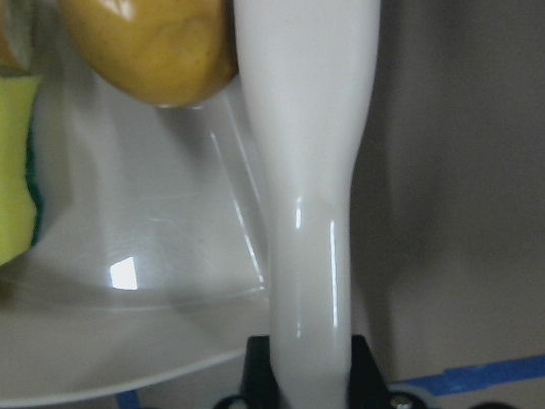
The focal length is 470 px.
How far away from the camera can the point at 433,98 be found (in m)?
0.178

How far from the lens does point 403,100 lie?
0.180 metres

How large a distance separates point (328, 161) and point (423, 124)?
72mm

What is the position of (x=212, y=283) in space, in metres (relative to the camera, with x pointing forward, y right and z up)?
(0.198, -0.025, -0.032)

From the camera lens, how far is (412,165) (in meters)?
0.184

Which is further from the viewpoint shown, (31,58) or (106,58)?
(31,58)

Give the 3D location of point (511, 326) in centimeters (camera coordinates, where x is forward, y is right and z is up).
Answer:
(19.4, 9.8, -5.0)

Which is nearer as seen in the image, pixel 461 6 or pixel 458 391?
pixel 461 6

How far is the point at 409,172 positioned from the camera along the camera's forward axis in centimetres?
18.5

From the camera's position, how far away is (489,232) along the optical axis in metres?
0.187

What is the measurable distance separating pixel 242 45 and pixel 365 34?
0.033 m

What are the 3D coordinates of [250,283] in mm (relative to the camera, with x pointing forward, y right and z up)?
(197, -9, -32)

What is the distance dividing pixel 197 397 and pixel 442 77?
16.7cm

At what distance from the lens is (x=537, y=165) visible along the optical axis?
0.180 metres

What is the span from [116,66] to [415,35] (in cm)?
10.8

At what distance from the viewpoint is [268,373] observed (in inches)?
5.32

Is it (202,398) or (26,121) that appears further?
(202,398)

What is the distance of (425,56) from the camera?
176mm

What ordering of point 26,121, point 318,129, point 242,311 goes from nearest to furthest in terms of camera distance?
point 318,129 < point 26,121 < point 242,311

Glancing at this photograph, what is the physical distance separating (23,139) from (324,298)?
0.390ft

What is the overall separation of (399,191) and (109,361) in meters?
0.138

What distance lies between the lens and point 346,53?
4.84 inches

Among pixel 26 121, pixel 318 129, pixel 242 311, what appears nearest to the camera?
pixel 318 129
